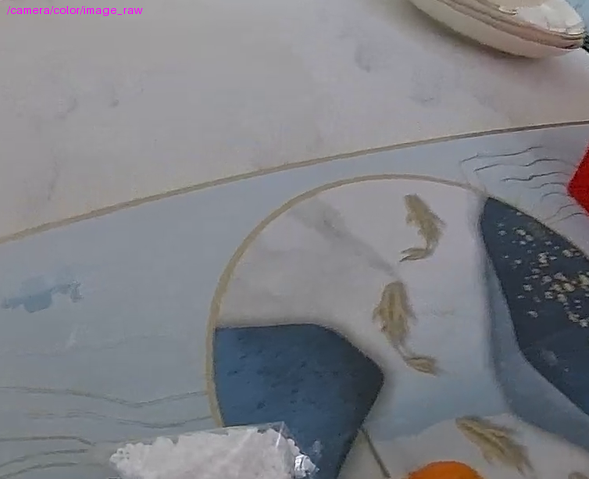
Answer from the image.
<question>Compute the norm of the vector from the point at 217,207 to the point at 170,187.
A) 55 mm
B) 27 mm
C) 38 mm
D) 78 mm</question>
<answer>B)</answer>
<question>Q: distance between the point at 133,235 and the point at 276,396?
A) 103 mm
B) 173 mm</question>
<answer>A)</answer>
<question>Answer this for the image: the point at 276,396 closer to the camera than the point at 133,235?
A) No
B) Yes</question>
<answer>B)</answer>
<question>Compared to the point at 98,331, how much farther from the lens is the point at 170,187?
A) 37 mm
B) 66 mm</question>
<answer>B)</answer>
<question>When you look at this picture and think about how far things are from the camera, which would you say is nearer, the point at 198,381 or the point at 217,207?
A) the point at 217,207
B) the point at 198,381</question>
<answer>B)</answer>
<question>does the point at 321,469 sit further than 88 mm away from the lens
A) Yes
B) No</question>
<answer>A)</answer>
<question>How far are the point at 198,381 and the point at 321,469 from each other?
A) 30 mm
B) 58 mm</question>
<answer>B)</answer>
